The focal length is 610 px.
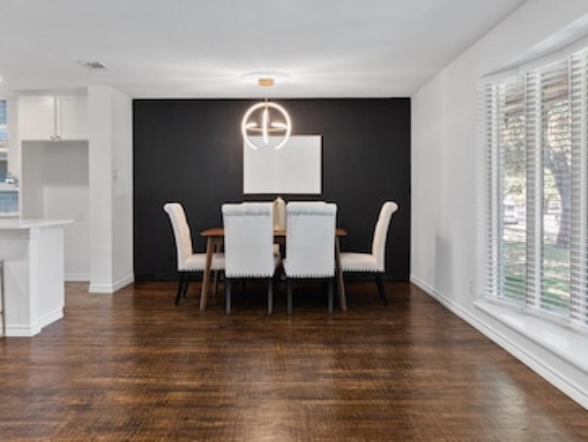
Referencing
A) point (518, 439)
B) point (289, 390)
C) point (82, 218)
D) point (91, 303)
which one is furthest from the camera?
point (82, 218)

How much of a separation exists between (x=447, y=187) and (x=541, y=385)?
2.69 m

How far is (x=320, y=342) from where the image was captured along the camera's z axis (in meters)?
4.58

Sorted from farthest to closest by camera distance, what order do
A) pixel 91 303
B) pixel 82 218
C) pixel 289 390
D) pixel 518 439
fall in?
1. pixel 82 218
2. pixel 91 303
3. pixel 289 390
4. pixel 518 439

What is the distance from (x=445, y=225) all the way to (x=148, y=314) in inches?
117

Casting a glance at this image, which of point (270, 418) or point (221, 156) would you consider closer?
point (270, 418)

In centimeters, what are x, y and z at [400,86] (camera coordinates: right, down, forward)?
(121, -153, 688)

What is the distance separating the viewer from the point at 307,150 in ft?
25.2

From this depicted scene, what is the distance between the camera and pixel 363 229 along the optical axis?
775 cm

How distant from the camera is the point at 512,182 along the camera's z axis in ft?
14.9

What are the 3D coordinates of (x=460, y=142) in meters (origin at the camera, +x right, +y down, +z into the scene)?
(1.47, -0.70, 5.39)

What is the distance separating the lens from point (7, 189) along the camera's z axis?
752 cm

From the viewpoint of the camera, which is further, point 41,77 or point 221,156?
point 221,156

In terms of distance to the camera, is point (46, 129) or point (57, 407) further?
point (46, 129)

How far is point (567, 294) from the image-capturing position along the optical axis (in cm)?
391

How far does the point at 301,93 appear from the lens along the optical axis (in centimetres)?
723

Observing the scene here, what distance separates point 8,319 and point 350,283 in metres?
4.14

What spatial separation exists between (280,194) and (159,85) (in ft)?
6.68

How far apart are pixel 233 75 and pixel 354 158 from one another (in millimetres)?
2231

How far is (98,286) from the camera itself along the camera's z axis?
22.3 ft

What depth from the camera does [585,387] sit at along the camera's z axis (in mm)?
3147

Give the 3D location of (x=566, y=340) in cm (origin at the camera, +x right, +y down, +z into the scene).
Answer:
(159, 69, 359)

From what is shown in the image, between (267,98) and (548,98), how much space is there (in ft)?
13.0
